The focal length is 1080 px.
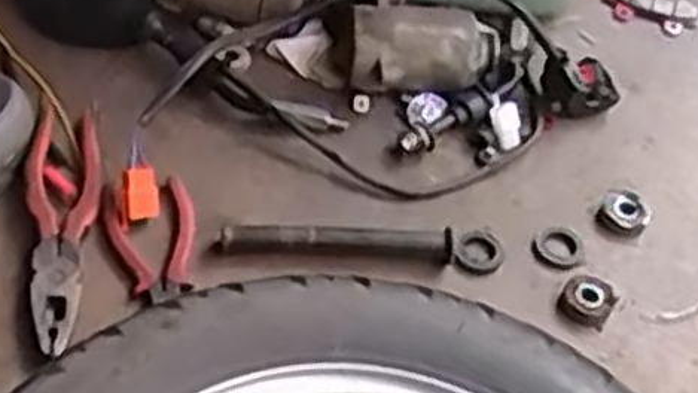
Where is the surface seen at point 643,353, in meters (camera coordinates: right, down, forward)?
(0.181, 0.096, 0.675)

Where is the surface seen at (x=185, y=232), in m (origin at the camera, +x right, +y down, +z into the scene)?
(-0.104, 0.023, 0.684)

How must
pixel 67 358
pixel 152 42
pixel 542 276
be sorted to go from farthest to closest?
pixel 152 42 → pixel 542 276 → pixel 67 358

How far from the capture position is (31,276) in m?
0.638

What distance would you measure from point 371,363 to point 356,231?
17.2 cm

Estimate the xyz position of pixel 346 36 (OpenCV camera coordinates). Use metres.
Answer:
(-0.002, -0.116, 0.780)

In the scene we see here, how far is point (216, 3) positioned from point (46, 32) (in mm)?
126

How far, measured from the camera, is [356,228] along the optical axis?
0.687 meters

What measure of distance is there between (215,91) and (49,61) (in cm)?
12.6

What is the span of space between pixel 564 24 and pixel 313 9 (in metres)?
0.209

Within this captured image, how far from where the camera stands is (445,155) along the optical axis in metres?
0.761

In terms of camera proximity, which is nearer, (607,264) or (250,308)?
(250,308)

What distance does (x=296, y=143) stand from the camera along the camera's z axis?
0.737 metres

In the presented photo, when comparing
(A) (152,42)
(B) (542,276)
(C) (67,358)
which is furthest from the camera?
(A) (152,42)

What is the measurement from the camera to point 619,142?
78.6 cm

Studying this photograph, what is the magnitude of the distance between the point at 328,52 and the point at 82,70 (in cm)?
17.8

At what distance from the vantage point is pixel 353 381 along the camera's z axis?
0.526m

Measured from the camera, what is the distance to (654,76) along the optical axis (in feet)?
2.777

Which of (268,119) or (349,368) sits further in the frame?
(268,119)

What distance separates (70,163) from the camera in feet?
2.363

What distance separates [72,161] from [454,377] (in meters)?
0.327

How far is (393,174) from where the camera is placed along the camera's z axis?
0.743 meters

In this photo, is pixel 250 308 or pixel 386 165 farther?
pixel 386 165
